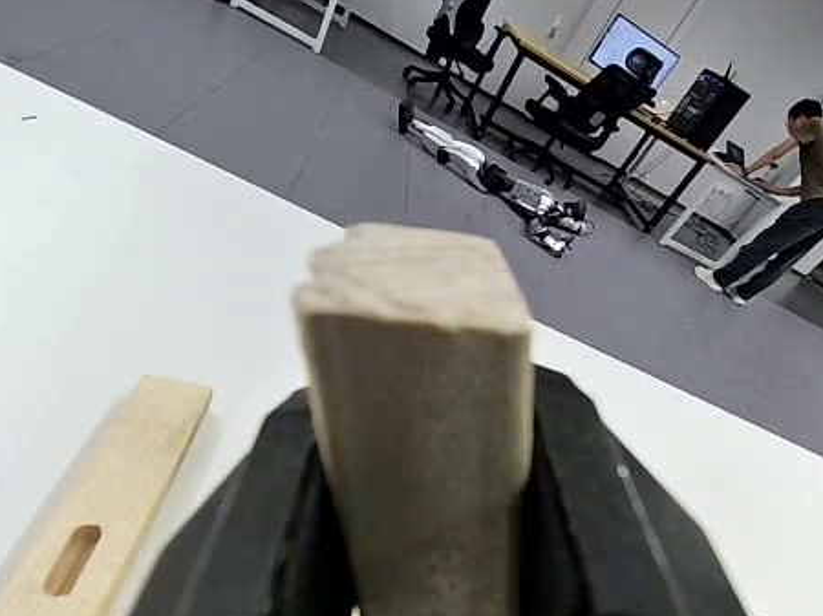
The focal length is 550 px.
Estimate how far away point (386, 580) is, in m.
0.07
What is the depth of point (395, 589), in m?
0.07
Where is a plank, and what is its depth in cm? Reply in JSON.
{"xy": [416, 322], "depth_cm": 5.6}
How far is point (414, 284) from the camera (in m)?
0.06
